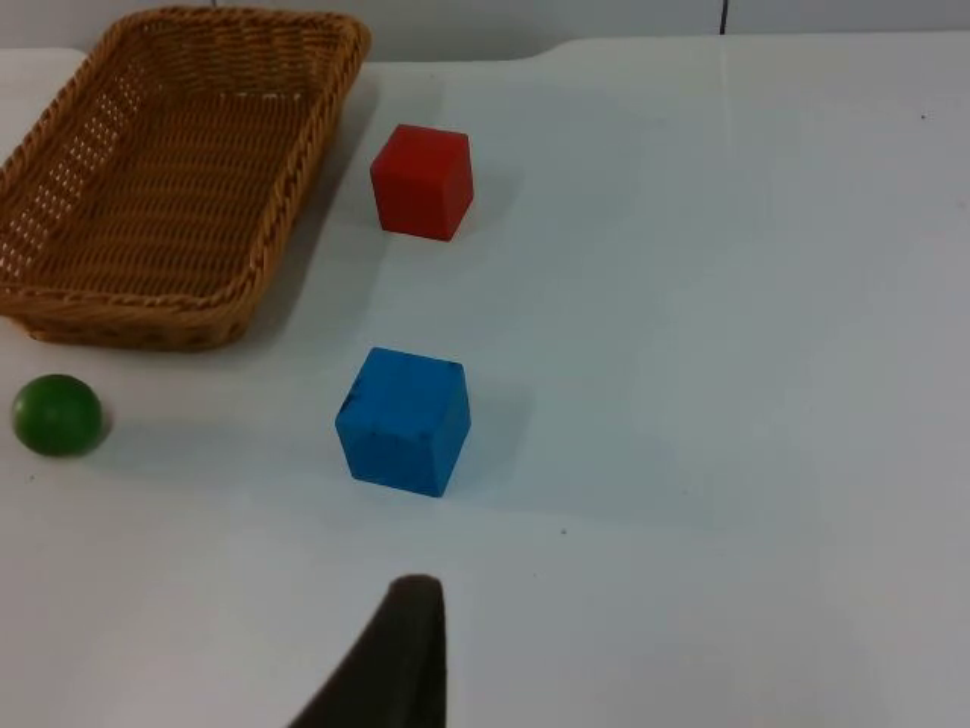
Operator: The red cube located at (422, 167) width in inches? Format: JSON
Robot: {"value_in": 2.6}
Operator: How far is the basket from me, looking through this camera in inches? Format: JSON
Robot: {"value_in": 24.3}
